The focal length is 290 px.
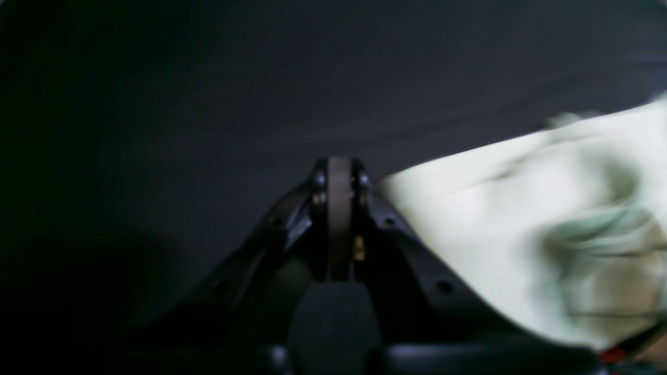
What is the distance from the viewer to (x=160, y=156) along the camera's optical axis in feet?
0.654

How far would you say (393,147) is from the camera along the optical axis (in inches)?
9.04

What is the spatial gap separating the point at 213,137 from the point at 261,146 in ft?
0.113

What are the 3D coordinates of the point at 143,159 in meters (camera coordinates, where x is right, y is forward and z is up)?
(-0.129, 0.197, 0.019)

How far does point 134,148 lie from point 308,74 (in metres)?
0.137

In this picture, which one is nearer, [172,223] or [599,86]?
[172,223]

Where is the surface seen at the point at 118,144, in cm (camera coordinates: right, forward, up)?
(-14.6, 19.6, 2.9)

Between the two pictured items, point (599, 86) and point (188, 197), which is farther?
point (599, 86)

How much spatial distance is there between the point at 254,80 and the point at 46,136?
142 millimetres

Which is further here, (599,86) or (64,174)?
(599,86)

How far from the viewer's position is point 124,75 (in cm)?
20.9

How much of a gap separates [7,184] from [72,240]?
0.182 feet

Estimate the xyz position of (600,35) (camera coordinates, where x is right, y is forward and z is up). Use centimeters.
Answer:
(27.4, 28.9, 15.6)

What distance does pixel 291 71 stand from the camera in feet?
0.758

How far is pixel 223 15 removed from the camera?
0.232m

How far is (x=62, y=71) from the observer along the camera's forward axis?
20.3 cm

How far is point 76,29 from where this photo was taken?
0.691 ft

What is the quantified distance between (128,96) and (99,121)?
2.6 centimetres

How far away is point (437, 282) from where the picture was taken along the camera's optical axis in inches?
2.48

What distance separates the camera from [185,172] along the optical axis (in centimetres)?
19.9

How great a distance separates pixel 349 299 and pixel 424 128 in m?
0.148
